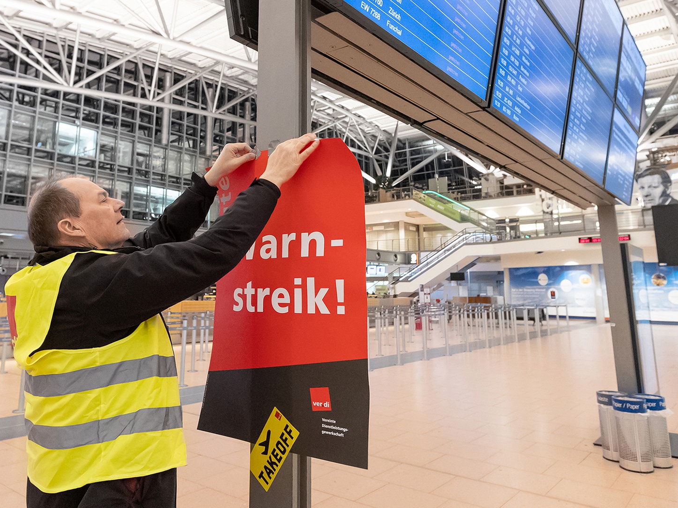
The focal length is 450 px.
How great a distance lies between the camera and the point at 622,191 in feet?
16.1

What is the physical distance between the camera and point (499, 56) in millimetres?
2467

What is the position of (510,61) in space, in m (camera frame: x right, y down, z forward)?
(0.98, -1.10, 2.59)

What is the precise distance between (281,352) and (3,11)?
21.0 metres

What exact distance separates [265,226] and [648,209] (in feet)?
68.3

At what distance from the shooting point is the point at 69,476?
111 cm

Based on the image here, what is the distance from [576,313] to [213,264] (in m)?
23.1

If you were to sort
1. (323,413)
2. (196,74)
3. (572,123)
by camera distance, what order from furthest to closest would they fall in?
(196,74), (572,123), (323,413)

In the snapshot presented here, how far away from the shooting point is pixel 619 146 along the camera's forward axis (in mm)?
4684

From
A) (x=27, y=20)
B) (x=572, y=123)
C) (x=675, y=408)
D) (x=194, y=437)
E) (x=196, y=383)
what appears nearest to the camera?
(x=572, y=123)

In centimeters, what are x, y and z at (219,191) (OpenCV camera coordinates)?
(-39, -21, 147)

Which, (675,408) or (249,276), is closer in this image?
(249,276)

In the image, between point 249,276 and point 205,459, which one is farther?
point 205,459

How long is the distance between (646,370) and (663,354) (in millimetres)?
7352

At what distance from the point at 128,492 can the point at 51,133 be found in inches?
844

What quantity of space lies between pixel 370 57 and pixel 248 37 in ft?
1.64

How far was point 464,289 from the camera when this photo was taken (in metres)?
25.1

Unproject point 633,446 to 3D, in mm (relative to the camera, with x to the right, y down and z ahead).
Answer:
(2388, 1558, 3699)

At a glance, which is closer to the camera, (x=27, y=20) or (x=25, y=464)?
(x=25, y=464)

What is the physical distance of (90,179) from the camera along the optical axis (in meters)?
1.32

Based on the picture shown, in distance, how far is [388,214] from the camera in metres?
28.5

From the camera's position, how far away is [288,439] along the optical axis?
1.16 m

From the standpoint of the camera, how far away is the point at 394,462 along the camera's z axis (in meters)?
3.86
